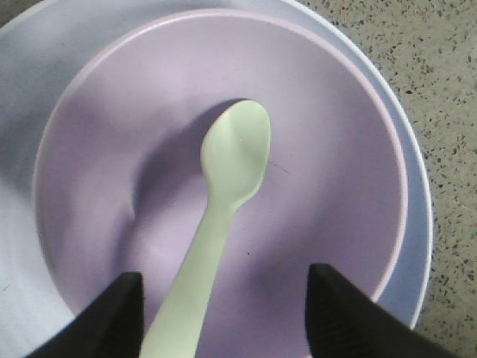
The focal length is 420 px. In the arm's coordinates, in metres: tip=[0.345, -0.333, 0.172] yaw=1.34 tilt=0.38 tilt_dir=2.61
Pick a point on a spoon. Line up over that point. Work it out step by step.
Spoon: pixel (235, 144)
Spot straight below the gripper: (211, 267)
Error right in the image: about 0.014 m
Error up in the image: about 0.049 m
Image right, in the arm's axes = (cos(yaw), sin(yaw)) = (cos(1.34), sin(1.34)) = (0.229, 0.973)
Image up, in the arm's axes = (-sin(yaw), cos(yaw)) = (-0.973, 0.229)
Move = error right * image right + error up * image up = 0.014 * (0.229, 0.973) + 0.049 * (-0.973, 0.229) = (-0.044, 0.025) m
Target = tip + move = (0.345, -0.333) + (-0.044, 0.025) = (0.301, -0.308) m
Distance to move = sqrt((-0.044)^2 + 0.025^2) = 0.051 m
Lined up already (within 0.02 m)? 0.051 >= 0.02, so no
